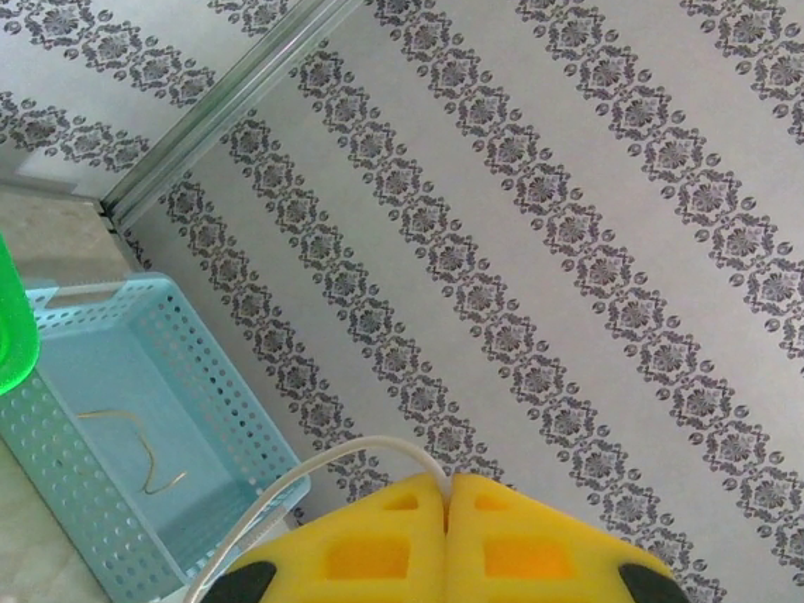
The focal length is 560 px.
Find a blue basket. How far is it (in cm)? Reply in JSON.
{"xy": [135, 352], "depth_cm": 62.9}
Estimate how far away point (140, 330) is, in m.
0.640
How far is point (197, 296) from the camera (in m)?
0.785
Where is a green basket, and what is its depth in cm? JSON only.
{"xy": [20, 343], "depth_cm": 41.6}
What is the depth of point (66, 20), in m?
0.537
